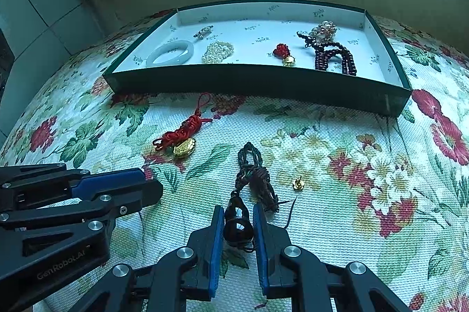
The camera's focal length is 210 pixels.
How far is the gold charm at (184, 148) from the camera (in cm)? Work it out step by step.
Actual size ≈ 2.0 cm
Edge pixels: (174, 155), (195, 142)
Size in pixels = √((195 − 174)² + (155 − 142)²) = 25 px
Depth = focal length × actual size / size in pixels = 210 × 2.0 / 25 = 16.8 cm
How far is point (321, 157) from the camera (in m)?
0.148
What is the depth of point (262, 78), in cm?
17.0
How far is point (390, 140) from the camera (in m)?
0.146
